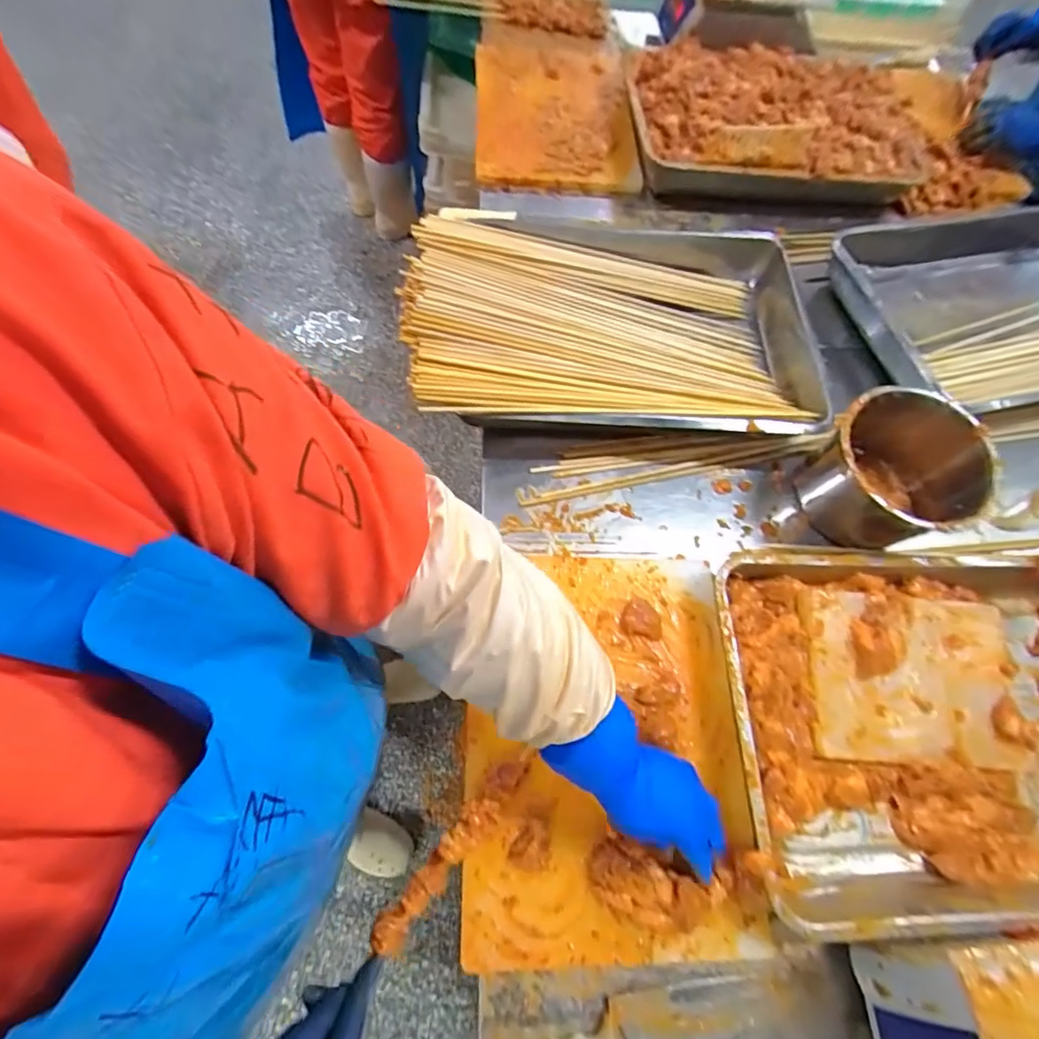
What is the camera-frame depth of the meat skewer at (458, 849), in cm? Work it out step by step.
Opposite edges: (531, 750), (372, 955)
Real size parallel to the image plane ≈ 23.1 cm
Apparent size = √((531 − 372)² + (955 − 750)²) = 259 px
Focal length ≈ 520 px
Depth = focal length × real size ÷ apparent size = 520 × 23.1 ÷ 259 = 46.4 cm
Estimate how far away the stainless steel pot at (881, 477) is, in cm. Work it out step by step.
Opposite edges: (792, 481), (995, 480)
Real size parallel to the image plane ≈ 24.3 cm
Apparent size = √((995 − 792)² + (481 − 480)²) = 203 px
Depth = focal length × real size ÷ apparent size = 520 × 24.3 ÷ 203 = 62.2 cm
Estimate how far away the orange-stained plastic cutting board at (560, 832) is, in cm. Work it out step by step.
Opposite edges: (615, 559), (615, 965)
Real size parallel to the image plane ≈ 40.8 cm
Apparent size = 965 − 559 = 406 px
Depth = focal length × real size ÷ apparent size = 520 × 40.8 ÷ 406 = 52.3 cm
